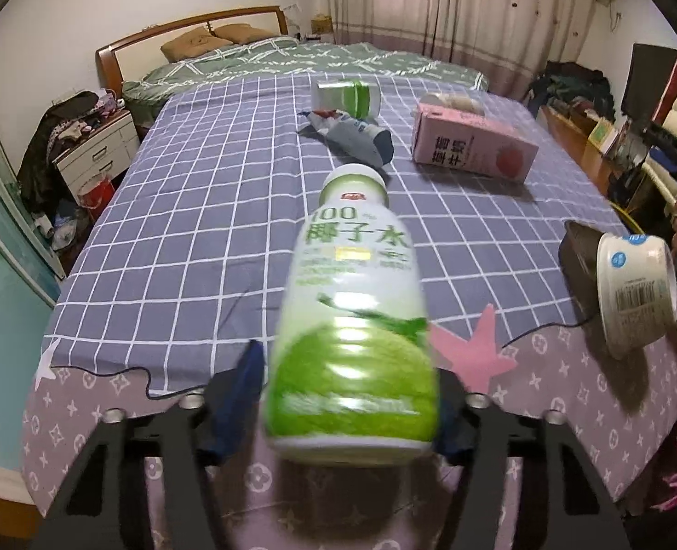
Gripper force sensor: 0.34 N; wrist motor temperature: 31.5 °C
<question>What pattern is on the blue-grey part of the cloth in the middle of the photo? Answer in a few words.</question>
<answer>A grid of white lines</answer>
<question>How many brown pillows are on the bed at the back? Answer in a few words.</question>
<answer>Two pillows</answer>
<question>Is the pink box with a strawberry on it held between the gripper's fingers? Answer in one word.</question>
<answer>No</answer>
<question>How far from the camera would you say the table at (186, 232) is?</question>
<answer>6.9 inches</answer>
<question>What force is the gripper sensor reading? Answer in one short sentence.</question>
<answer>The gripper force sensor reads 0.34 N.</answer>
